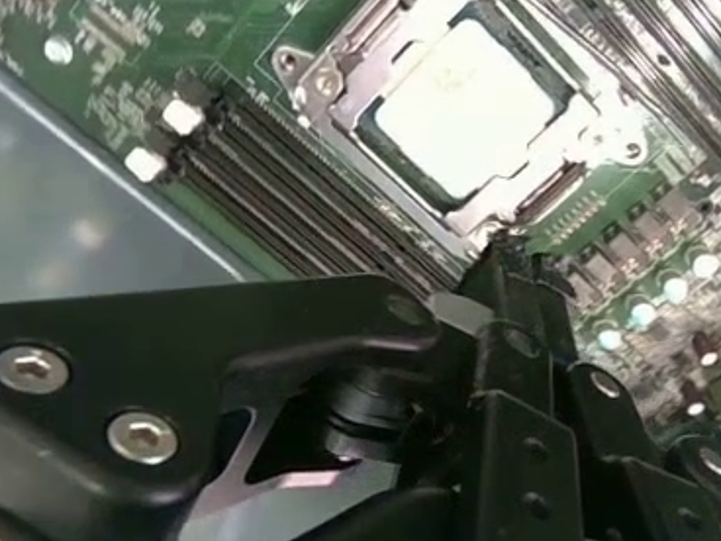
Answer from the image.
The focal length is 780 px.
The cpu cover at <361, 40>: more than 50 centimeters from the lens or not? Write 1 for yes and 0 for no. 0
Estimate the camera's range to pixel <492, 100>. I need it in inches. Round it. 9 inches
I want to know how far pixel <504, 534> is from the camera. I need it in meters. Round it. 0.07 meters
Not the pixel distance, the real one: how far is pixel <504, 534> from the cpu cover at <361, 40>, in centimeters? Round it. 18 centimeters
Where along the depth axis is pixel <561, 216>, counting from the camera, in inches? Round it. 10 inches
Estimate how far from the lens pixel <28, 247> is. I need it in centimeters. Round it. 22 centimeters
